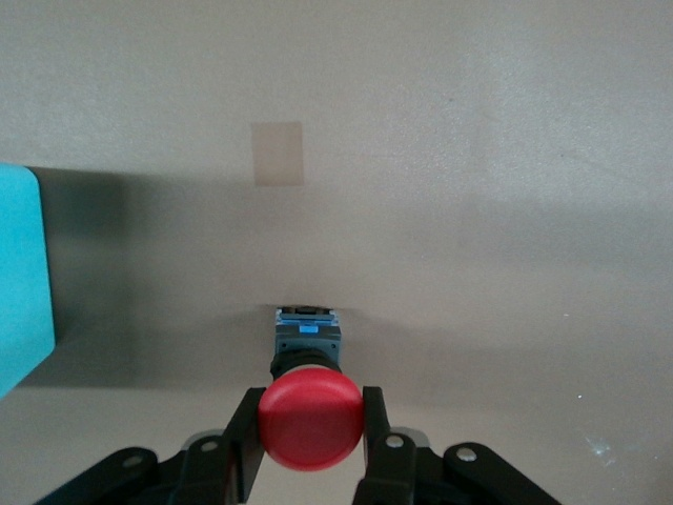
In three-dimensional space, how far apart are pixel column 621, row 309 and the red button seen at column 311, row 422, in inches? It's about 7 in.
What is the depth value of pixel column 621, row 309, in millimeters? About 219 mm from the camera.
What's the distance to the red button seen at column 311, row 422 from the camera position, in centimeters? The camera is 14 cm from the red button seen at column 311, row 422.
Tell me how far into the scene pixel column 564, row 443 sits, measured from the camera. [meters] It's 0.23 m away.
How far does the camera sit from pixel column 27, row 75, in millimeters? Somewhere near 179 mm.
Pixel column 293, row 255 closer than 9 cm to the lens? No
